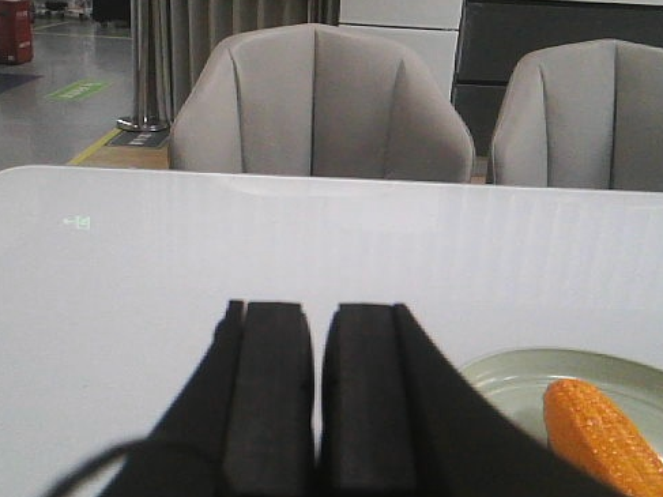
Operator: Has the spot at (470, 286) got more than 100 cm of space between it and the camera?
Robot: no
Operator: Measure the straight-line distance from the spot at (184, 366) to the spot at (403, 117). (in centimeters) Tell me briefly.
Robot: About 72.3 cm, straight-line.
Operator: Camera-to-spot at (478, 485) range, in centimeters? Tell me briefly.
Robot: About 6.8 cm from the camera.
Operator: what depth is the spot at (252, 36) at
(in centimeters) Tell me briefly.
Robot: Maybe 111.5 cm.
